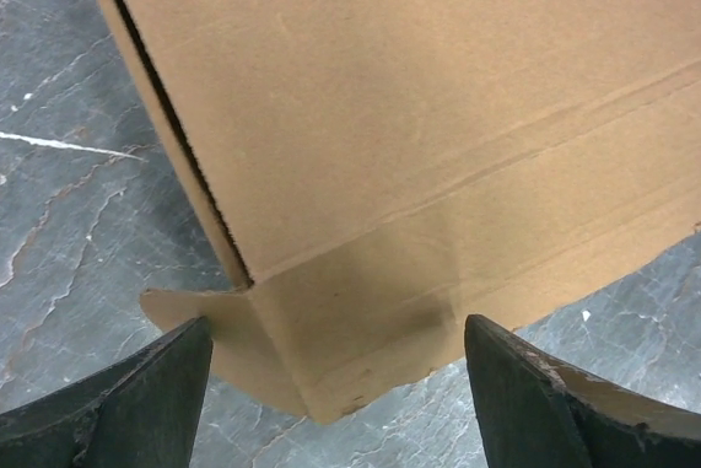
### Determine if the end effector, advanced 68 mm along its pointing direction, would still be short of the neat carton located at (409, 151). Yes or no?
No

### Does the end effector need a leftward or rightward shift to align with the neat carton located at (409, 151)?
For the neat carton located at (409, 151), it's right.

